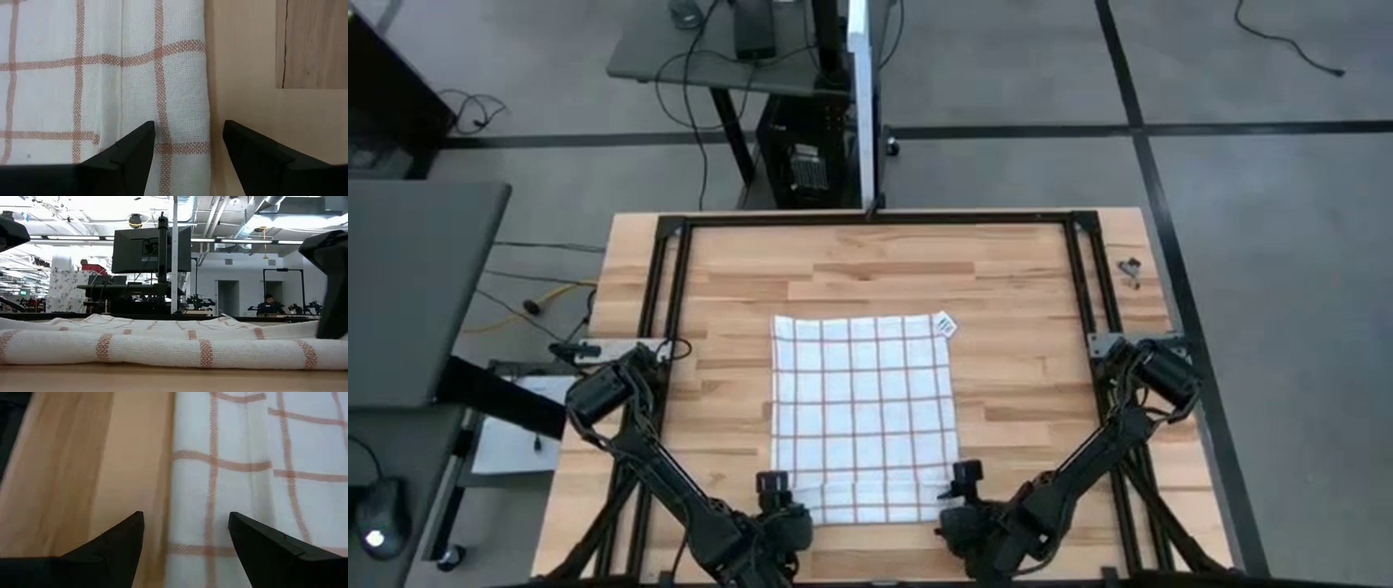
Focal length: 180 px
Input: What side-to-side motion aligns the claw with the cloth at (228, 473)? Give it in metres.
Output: The lateral shift required before the jaws line up with the cloth at (228, 473) is 0.029 m to the right.
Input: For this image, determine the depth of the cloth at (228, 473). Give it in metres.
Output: The distance from the camera to the cloth at (228, 473) is 0.123 m.
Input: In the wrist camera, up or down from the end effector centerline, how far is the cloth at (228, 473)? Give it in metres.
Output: Aligning the fingers with the cloth at (228, 473), as seen in the wrist camera, takes a vertical move of 0.023 m up.
